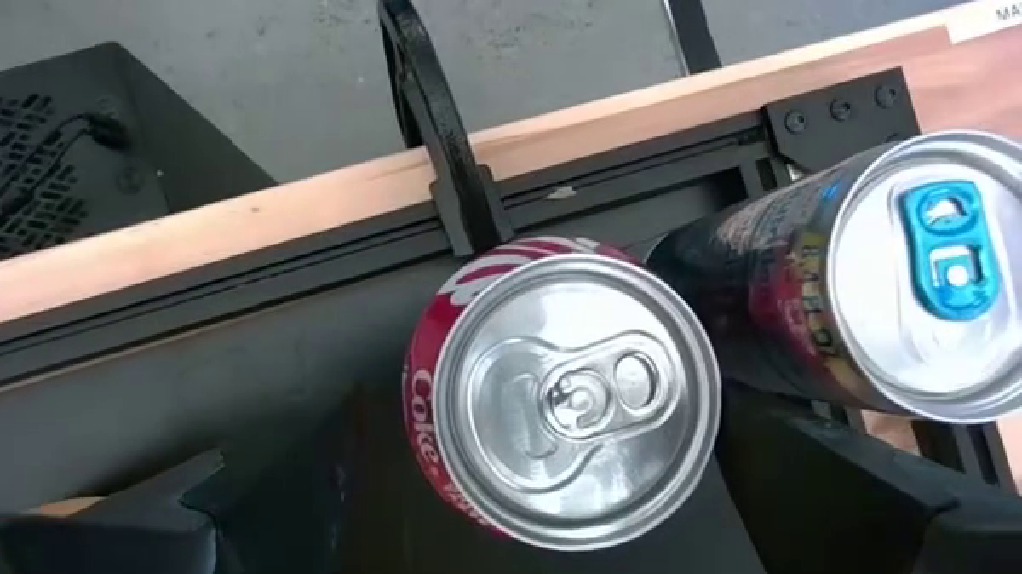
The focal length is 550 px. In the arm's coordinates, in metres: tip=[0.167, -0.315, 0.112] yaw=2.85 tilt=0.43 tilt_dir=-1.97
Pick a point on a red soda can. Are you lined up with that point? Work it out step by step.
Red soda can: at (579, 401)
Spot straight below the gripper: (537, 401)
Offset right in the picture ≈ 0.006 m
Offset up in the picture ≈ 0.002 m
Picture right, in the arm's axes = (cos(yaw), sin(yaw)) = (cos(2.85), sin(2.85)) = (-0.958, 0.287)
Picture up, in the arm's axes = (-sin(yaw), cos(yaw)) = (-0.287, -0.958)
Move = offset right × picture right + offset up × picture up = 0.006 × (-0.958, 0.287) + 0.002 × (-0.287, -0.958) = (-0.006, 0.000) m
New position = tip + move = (0.167, -0.315) + (-0.006, 0.000) = (0.161, -0.315) m
Length of the move = √((-0.006)² + 0.000²) = 0.006 m
Lined up (within 0.02 m)? 0.006 < 0.02, so yes
